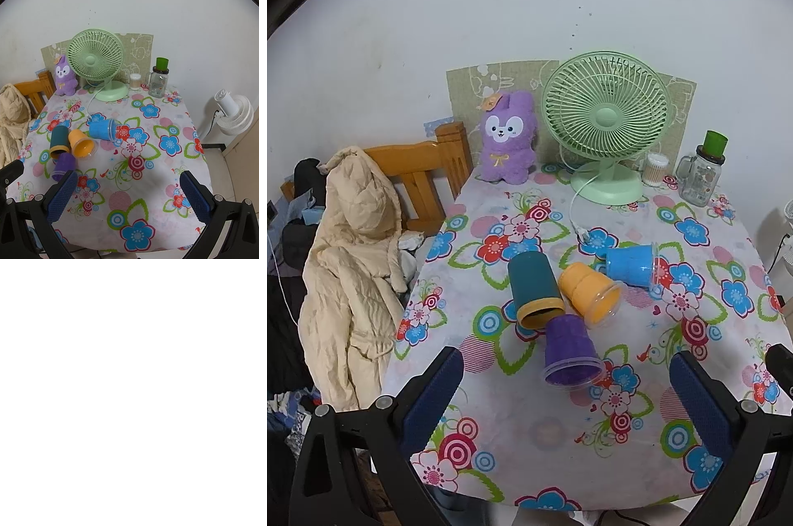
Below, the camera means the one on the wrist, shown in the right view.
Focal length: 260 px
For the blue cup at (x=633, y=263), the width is 0.072 m.
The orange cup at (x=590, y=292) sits 0.326 m from the camera.
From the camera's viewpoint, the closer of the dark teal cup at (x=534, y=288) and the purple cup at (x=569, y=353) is the purple cup.
